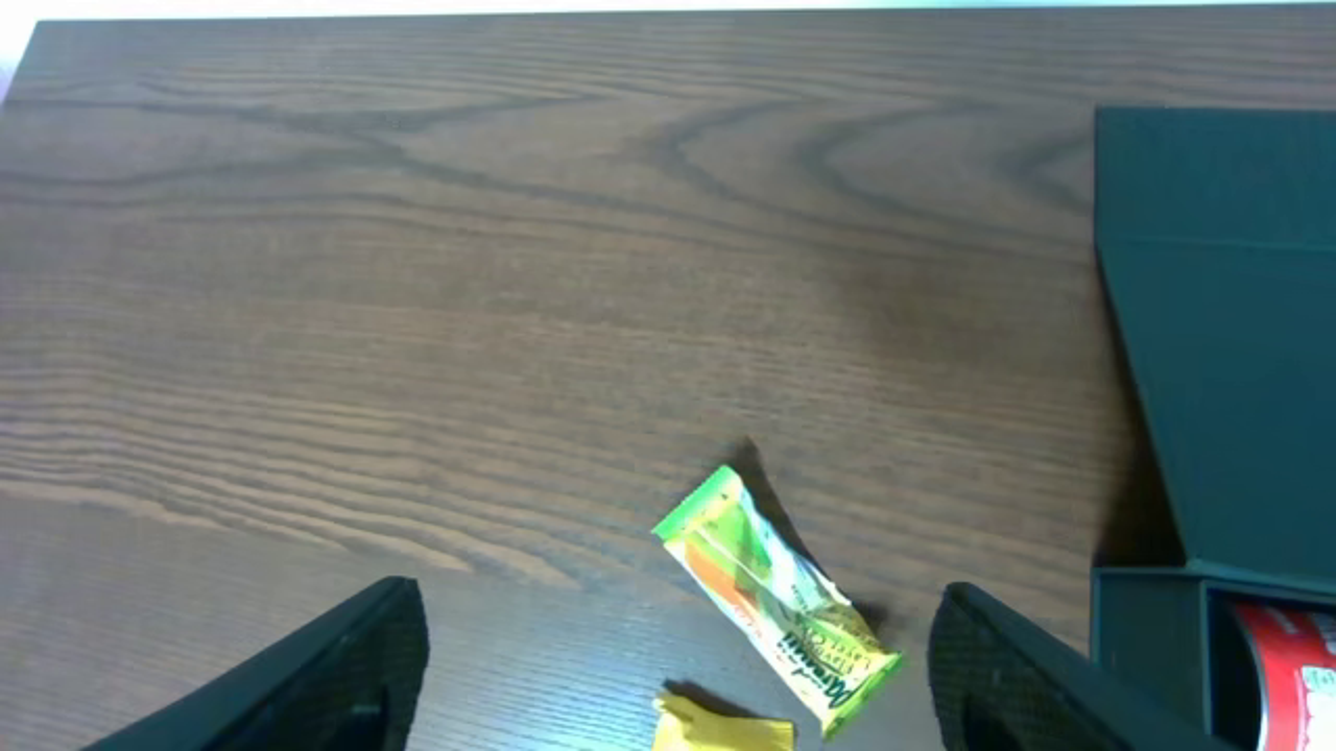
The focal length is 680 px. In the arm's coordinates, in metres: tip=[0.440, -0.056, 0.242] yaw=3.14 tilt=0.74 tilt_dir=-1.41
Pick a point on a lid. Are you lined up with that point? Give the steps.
Lid: pixel (1218, 176)
Going straight down, the gripper lands at: (743, 583)
Offset right in the image ≈ 0.245 m
Offset up in the image ≈ 0.199 m
Image right, in the arm's axes = (cos(yaw), sin(yaw)) = (cos(3.14), sin(3.14)) = (-1.000, 0.002)
Image up, in the arm's axes = (-sin(yaw), cos(yaw)) = (-0.002, -1.000)
Move = offset right · image right + offset up · image up = 0.245 · (-1.000, 0.002) + 0.199 · (-0.002, -1.000) = (-0.245, -0.199) m
Goal = tip + move = (0.440, -0.056) + (-0.245, -0.199) = (0.195, -0.255) m
Distance to move = √((-0.245)² + (-0.199)²) = 0.316 m
Lined up (within 0.02 m)? 0.316 ≥ 0.02, so no
